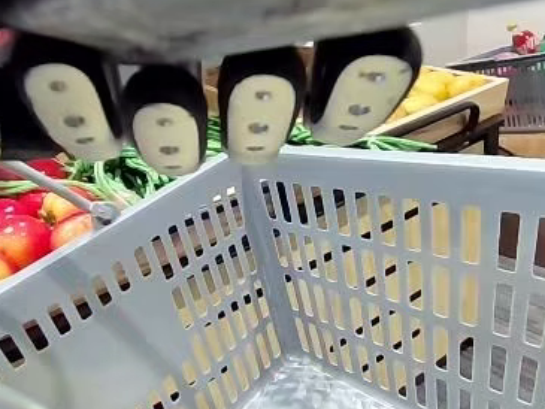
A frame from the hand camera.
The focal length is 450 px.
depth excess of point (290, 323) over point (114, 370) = 116 mm
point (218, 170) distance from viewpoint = 304 mm
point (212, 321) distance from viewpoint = 307 mm
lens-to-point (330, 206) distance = 307 mm
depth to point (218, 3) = 62 mm
